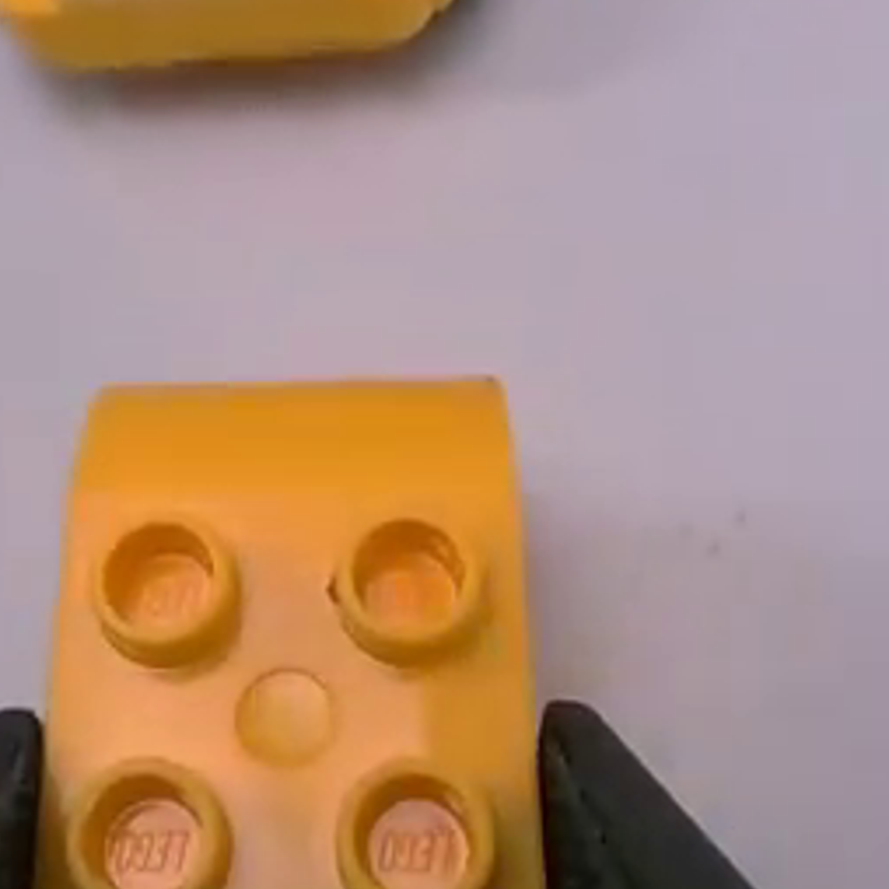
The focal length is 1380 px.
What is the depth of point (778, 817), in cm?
11.8
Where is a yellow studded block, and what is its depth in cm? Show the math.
Position in the image: (288, 866)
Edges: (50, 745), (533, 745)
Apparent span = 533 - 50 = 483 px
Real span ≈ 3.2 cm
Depth = focal length · real span / apparent span = 1380 · 3.2 / 483 = 9.1 cm
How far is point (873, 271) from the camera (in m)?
0.144
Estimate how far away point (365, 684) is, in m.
0.091
